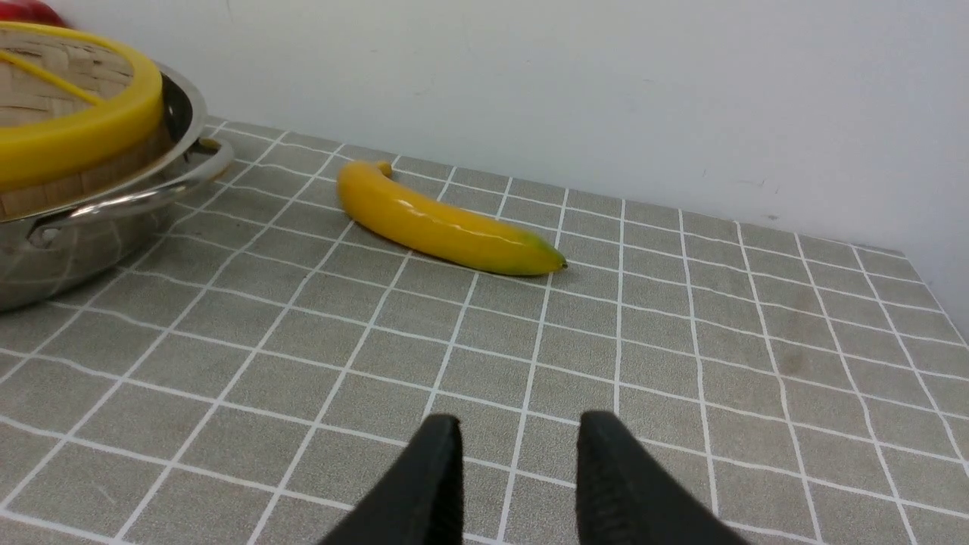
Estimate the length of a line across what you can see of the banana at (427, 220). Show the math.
Actual size ≈ 16.7 cm
Edges: (338, 177), (540, 274)
Size in pixels = √((540 - 338)² + (274 - 177)²) = 224 px
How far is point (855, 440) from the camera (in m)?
0.379
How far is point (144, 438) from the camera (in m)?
0.319
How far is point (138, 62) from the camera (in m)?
0.429
